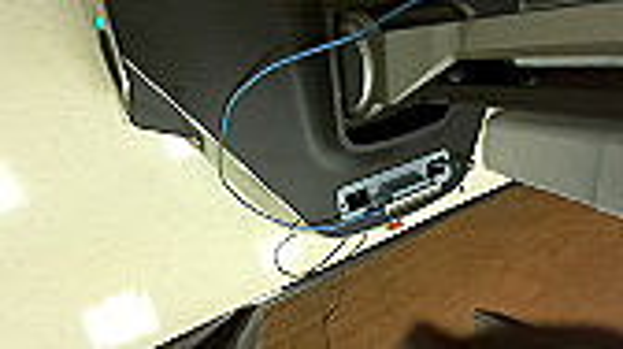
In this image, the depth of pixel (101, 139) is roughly 62.7 centimetres.
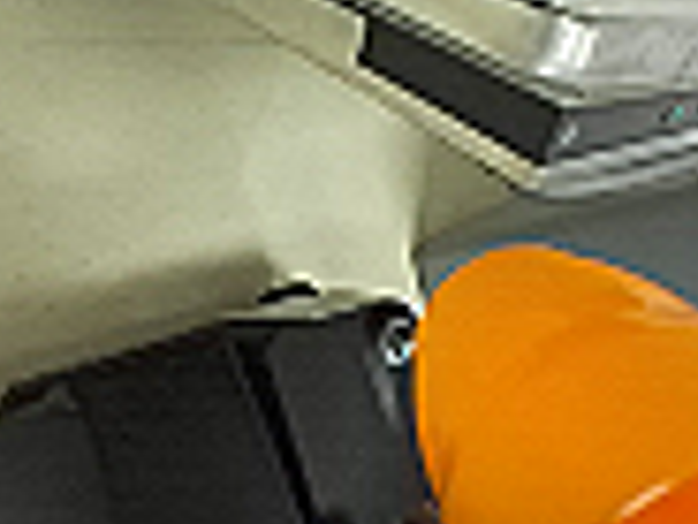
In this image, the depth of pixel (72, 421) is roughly 56.1 centimetres.
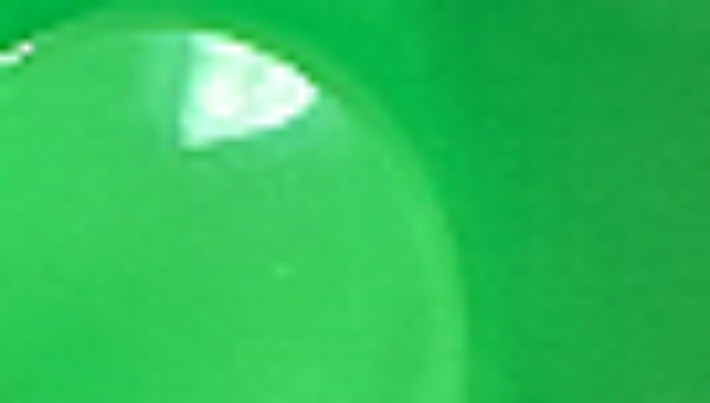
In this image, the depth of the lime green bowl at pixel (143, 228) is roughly 18.4 centimetres.
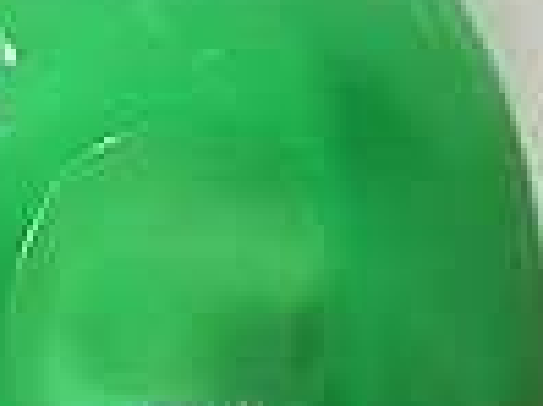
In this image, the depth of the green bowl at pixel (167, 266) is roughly 18.7 centimetres.
